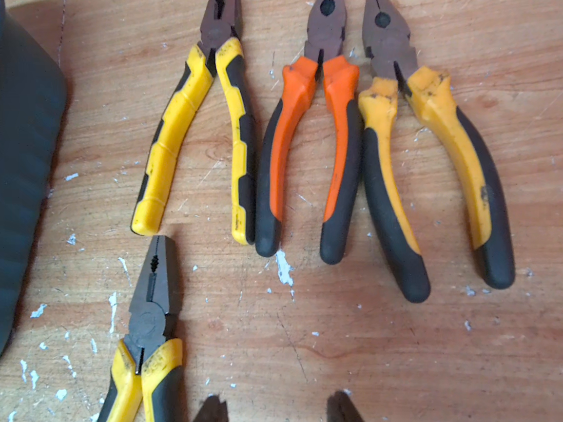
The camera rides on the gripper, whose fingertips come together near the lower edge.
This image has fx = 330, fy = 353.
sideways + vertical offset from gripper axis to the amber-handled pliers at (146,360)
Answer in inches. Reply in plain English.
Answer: To line the gripper up with the amber-handled pliers at (146,360) in its own frame, it should move 2.5 in left and 1.6 in down.
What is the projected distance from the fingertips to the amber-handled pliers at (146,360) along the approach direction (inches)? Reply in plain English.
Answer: Along the gripper's pointing direction, the amber-handled pliers at (146,360) lies ahead of the fingertips by 2.1 in.
